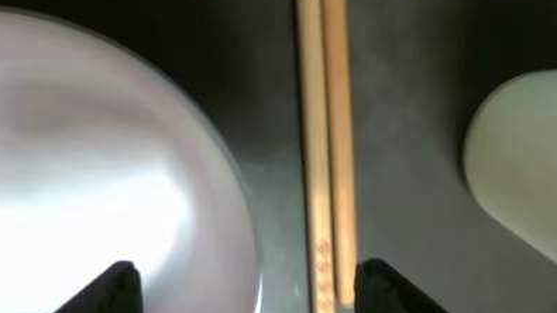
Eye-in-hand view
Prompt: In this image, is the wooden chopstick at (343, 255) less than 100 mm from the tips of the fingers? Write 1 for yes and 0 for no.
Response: 1

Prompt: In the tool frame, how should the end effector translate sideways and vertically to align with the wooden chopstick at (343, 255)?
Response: 35 mm right / 41 mm down

